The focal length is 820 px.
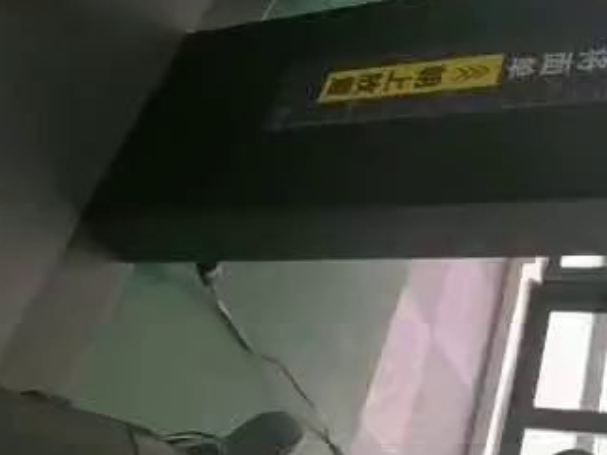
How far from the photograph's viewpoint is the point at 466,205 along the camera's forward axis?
32.0cm

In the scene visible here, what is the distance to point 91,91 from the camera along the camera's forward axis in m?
0.440

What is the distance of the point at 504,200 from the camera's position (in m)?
0.311

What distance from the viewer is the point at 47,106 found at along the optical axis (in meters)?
0.416

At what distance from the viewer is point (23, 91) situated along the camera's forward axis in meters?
0.404

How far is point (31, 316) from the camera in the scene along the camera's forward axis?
40.4cm

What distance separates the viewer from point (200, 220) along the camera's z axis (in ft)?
1.295

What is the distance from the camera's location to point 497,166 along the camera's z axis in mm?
323
